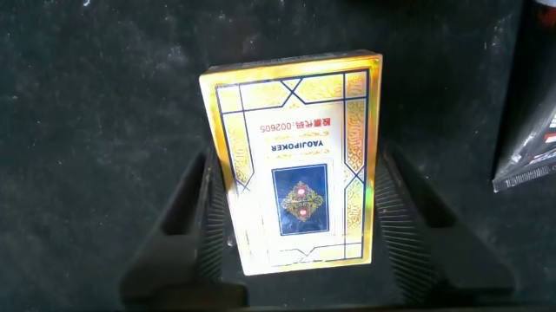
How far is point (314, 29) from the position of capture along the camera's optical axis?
100 millimetres

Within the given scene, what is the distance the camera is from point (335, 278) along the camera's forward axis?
0.158 m

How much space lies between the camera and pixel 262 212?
12.3cm

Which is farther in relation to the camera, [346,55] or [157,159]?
[157,159]

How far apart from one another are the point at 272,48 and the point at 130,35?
50 millimetres

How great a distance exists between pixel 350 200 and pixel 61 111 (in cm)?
12.3

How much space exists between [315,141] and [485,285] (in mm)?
65

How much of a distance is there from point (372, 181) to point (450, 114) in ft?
0.142

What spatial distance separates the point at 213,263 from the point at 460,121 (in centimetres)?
11.5

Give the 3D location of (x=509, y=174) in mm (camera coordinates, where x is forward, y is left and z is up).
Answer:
(125, -107, -9)

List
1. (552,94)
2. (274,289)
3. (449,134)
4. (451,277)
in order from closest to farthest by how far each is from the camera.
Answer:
(451,277)
(552,94)
(449,134)
(274,289)

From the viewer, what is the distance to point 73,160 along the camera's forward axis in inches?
4.67

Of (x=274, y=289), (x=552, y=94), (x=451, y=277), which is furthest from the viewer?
(x=274, y=289)

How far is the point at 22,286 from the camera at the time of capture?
150 mm

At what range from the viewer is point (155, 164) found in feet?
0.398

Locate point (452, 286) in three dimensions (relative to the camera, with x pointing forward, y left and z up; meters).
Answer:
(0.063, -0.041, -0.030)

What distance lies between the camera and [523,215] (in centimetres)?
14.3

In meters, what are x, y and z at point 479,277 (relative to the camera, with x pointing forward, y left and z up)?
(0.064, -0.048, -0.028)

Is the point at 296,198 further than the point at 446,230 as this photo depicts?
Yes

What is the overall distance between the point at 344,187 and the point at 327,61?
0.053m

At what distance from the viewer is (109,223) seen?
134mm

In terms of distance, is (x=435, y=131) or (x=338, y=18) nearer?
(x=338, y=18)

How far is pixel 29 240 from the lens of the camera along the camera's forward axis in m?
0.136
